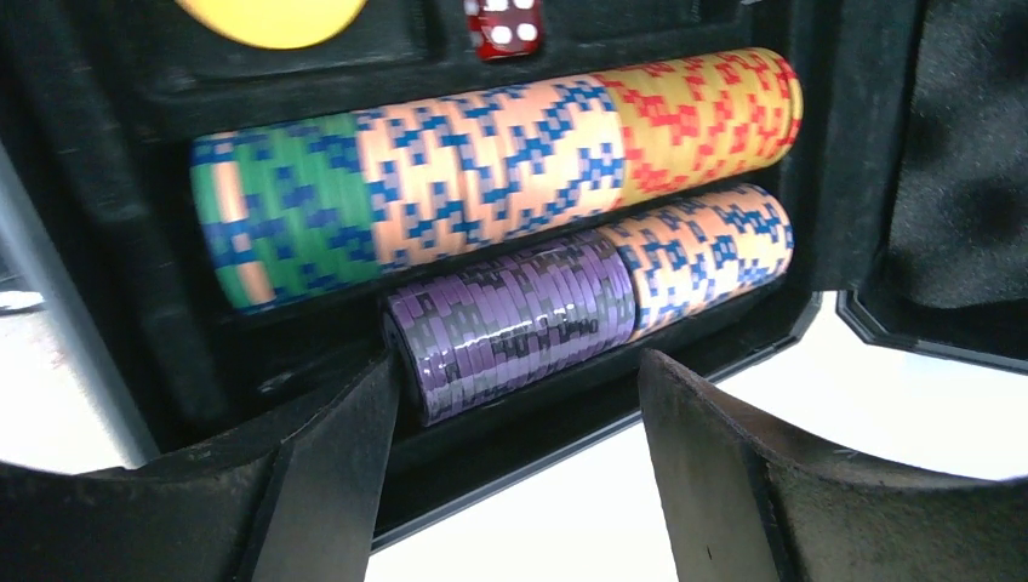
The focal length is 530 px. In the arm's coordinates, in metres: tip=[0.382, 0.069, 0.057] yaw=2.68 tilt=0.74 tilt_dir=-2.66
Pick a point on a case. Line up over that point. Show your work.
Case: pixel (897, 182)
Spot straight below the gripper: (516, 391)
Error right in the image ~ 0.141 m
Error up in the image ~ 0.058 m
Image right, in the arm's axes = (cos(yaw), sin(yaw)) = (cos(2.68), sin(2.68)) = (-0.895, 0.445)
Image up, in the arm's axes = (-sin(yaw), cos(yaw)) = (-0.445, -0.895)
Move = error right * image right + error up * image up = 0.141 * (-0.895, 0.445) + 0.058 * (-0.445, -0.895) = (-0.152, 0.011) m
Target = tip + move = (0.382, 0.069) + (-0.152, 0.011) = (0.230, 0.080) m
Distance to move = sqrt((-0.152)**2 + 0.011**2) = 0.152 m
Lined up already (within 0.02 m)? 0.152 >= 0.02, so no
